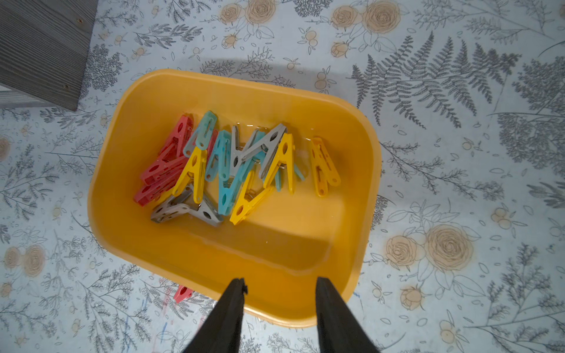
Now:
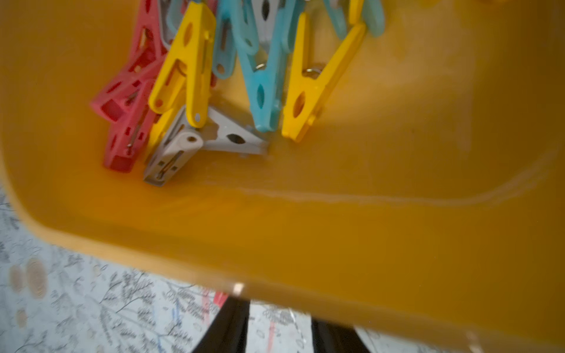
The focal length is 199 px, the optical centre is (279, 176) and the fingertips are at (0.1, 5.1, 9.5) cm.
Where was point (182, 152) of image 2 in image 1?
[177, 212]
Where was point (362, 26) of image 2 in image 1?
[272, 187]
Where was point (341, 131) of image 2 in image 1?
[256, 226]
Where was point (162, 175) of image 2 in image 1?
[162, 219]
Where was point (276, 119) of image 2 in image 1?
[228, 210]
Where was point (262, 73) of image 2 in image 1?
[227, 189]
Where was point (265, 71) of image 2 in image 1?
[229, 189]
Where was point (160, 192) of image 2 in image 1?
[157, 227]
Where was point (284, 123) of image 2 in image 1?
[232, 215]
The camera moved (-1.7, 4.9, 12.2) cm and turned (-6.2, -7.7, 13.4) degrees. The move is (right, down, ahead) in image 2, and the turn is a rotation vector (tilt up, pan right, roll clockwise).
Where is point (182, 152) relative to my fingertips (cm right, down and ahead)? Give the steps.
In image 1: (177, 212)
Lens distortion: small, but non-square pixels can throw off triangulation
Depth by eye ≈ 11.5 cm
Right of the camera = (x - centre x) × depth / focal length = (182 - 279) × 11.5 / 199 = -5.6 cm
Down from the camera = (y - centre y) × depth / focal length = (152 - 176) × 11.5 / 199 = -1.4 cm
From the fingertips = (right, down, depth) - fingertips = (-5.6, -1.4, 11.5) - (0.1, 5.1, 9.5) = (-5.7, -6.5, 2.0) cm
Between the fingers? no
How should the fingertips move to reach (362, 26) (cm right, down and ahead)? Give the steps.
In image 1: (272, 187)
Lens distortion: small, but non-square pixels can throw off triangulation
Depth by eye ≈ 9.1 cm
Right of the camera ≈ 3.8 cm
Down from the camera ≈ -6.4 cm
From the fingertips = (right, down, depth) - fingertips = (3.8, -6.4, 9.1) - (0.1, 5.1, 9.5) = (3.7, -11.5, -0.4) cm
Between the fingers? no
